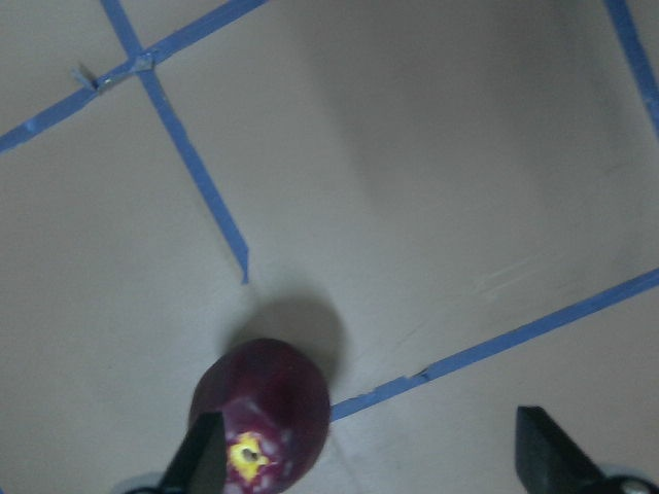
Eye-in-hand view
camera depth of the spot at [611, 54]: 0.250 m
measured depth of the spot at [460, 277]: 0.279 m
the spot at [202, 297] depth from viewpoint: 0.293 m
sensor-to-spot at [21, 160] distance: 0.283 m
